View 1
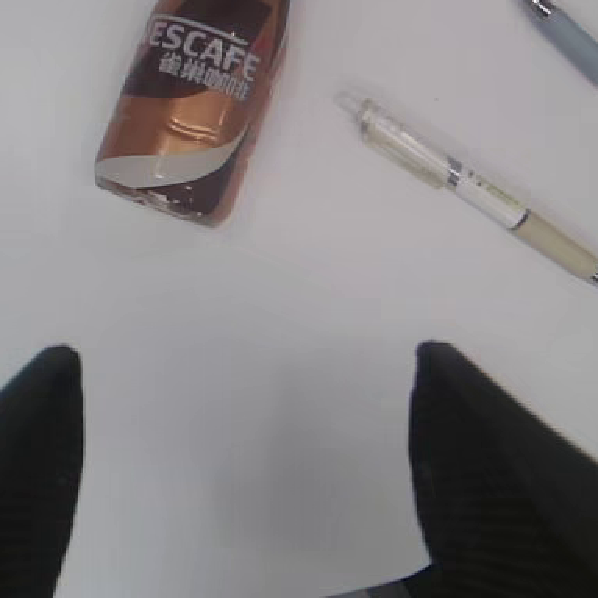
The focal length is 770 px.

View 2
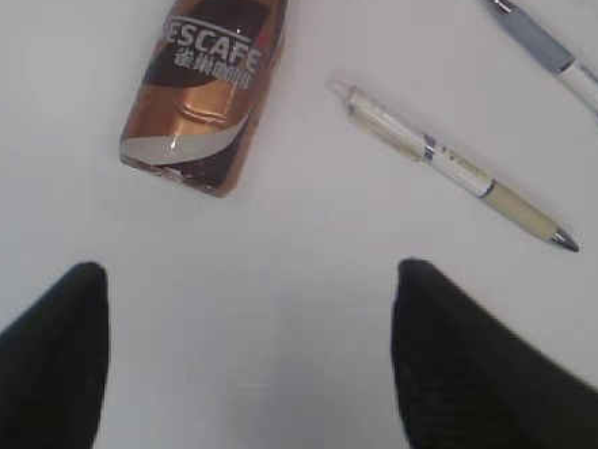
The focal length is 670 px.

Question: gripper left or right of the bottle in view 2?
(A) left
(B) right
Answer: B

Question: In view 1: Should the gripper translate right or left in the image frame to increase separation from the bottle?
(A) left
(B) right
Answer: B

